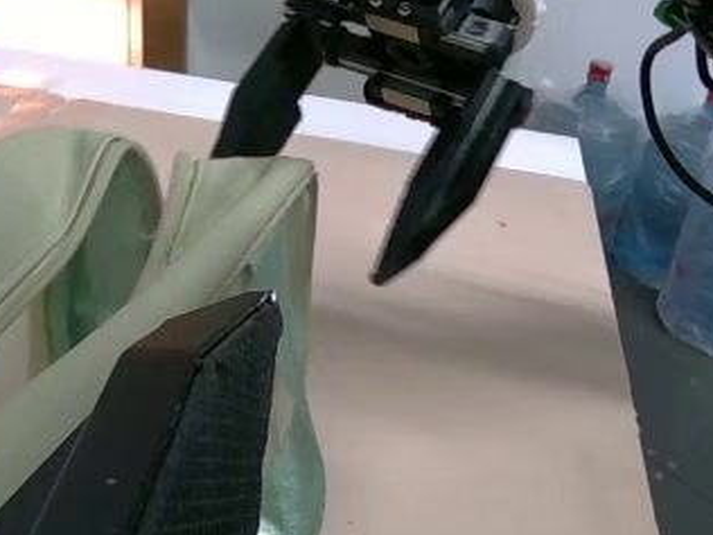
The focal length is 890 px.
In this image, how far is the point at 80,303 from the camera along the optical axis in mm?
265

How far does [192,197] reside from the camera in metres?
0.250

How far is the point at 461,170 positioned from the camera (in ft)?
0.881

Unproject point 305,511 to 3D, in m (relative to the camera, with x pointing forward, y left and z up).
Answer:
(0.316, 0.017, -0.086)

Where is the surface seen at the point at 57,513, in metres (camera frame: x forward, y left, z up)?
(0.066, 0.021, -0.018)

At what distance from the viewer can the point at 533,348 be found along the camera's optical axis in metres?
0.457

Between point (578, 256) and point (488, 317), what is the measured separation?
0.353 ft

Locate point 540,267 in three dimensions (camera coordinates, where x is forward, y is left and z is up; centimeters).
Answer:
(53.5, -11.2, 0.0)

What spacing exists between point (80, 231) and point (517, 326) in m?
0.278

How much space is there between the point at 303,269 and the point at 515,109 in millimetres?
87

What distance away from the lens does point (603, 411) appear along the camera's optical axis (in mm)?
415

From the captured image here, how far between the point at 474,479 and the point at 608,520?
56mm

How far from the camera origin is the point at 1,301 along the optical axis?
234mm

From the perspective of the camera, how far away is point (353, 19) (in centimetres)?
30.1

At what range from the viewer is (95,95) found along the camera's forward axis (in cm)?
69.7

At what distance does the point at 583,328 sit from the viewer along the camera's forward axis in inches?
18.82

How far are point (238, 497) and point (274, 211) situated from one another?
0.155 metres
